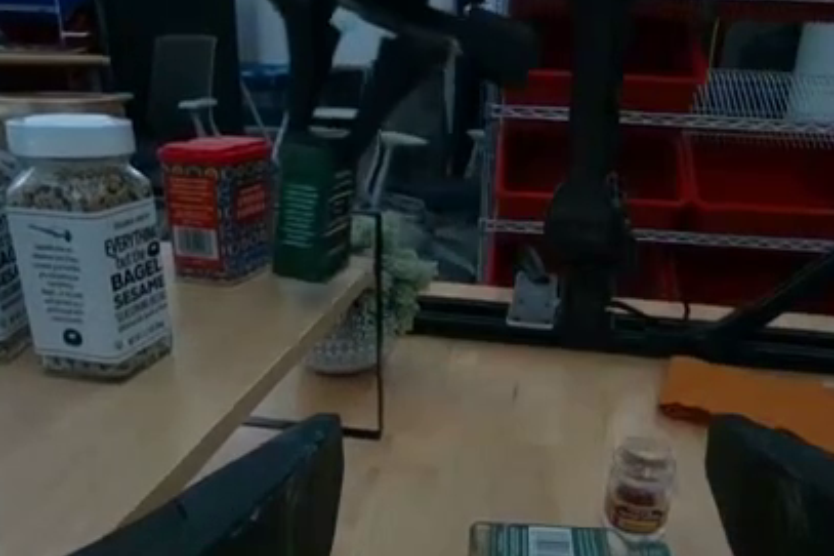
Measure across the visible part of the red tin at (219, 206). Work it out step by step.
Real size ≈ 8.4 cm
Edge pixels: (213, 138), (227, 281)
Size in pixels = √((227 - 213)² + (281 - 138)²) = 144 px
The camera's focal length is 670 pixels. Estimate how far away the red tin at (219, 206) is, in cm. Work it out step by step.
Depth = focal length · real size / size in pixels = 670 · 8.4 / 144 = 39.1 cm
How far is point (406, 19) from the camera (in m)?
0.35
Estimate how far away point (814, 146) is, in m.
2.08
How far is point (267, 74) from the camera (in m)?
5.11
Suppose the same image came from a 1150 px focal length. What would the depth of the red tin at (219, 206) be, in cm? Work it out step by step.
Depth = focal length · real size / size in pixels = 1150 · 8.4 / 144 = 67.1 cm
